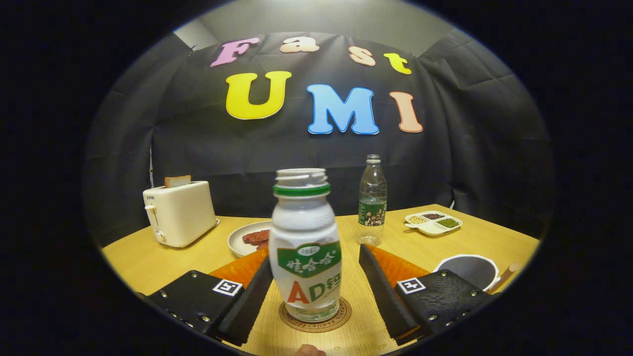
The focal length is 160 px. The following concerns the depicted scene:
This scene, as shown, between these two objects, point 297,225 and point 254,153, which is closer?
point 297,225

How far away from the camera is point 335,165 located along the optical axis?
67.3cm

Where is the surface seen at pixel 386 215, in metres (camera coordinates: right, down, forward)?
(0.224, 0.121, 0.513)

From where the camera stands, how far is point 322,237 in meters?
0.090

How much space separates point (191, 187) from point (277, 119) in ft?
1.513

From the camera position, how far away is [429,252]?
242mm

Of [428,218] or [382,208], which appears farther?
[428,218]

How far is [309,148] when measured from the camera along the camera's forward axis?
0.646m

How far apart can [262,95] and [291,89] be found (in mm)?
132

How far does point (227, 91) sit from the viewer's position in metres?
0.539

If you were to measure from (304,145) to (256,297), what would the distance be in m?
0.630

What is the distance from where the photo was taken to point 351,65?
0.646 metres

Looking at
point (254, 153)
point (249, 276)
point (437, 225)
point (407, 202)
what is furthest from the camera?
point (407, 202)

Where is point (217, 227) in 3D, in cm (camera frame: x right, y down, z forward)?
(-31.2, 14.8, 40.2)

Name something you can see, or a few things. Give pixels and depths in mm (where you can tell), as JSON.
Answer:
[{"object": "cream toaster", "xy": [178, 213]}, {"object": "clear plastic water bottle", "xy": [372, 200]}, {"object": "cup", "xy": [470, 269]}, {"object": "white plate", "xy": [243, 238]}, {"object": "table", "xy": [148, 262]}, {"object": "white divided tray", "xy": [433, 223], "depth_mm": 359}]

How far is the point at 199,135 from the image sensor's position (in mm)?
537

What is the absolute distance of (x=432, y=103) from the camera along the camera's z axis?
71.1cm

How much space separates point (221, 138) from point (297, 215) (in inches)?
26.38
